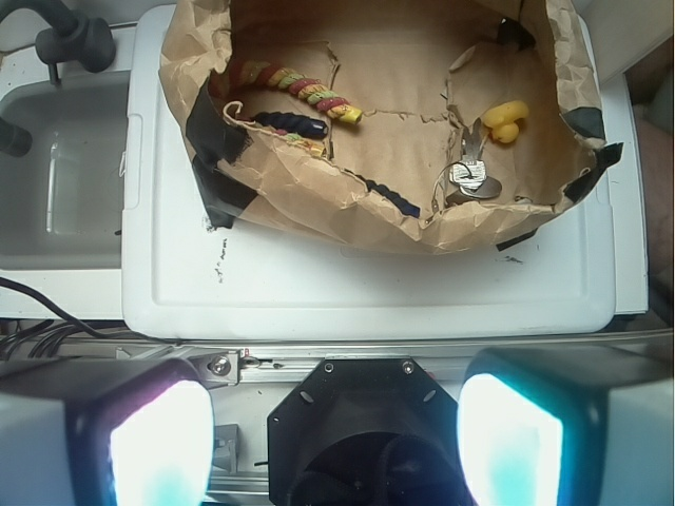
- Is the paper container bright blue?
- No, the paper container is brown.
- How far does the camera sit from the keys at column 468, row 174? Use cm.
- ~28.0 cm
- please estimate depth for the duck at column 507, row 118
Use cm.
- ~26.0 cm
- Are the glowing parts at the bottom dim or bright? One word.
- Bright
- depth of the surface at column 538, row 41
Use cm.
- ~24.2 cm
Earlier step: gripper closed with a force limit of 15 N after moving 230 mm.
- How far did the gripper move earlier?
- It moved 230 mm.
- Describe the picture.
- Looking down past a robot gripper, an open brown paper container holding ropes, keys and a small yellow object sits on a white surface beside a grey sink.
